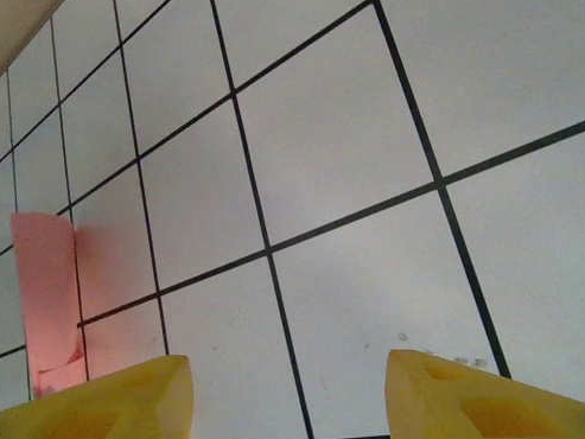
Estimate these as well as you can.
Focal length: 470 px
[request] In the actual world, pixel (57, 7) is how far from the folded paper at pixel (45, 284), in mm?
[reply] 265 mm
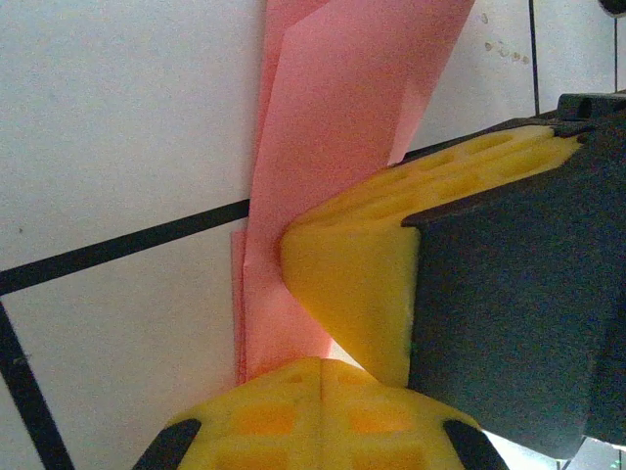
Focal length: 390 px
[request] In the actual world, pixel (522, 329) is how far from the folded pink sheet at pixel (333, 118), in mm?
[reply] 65 mm
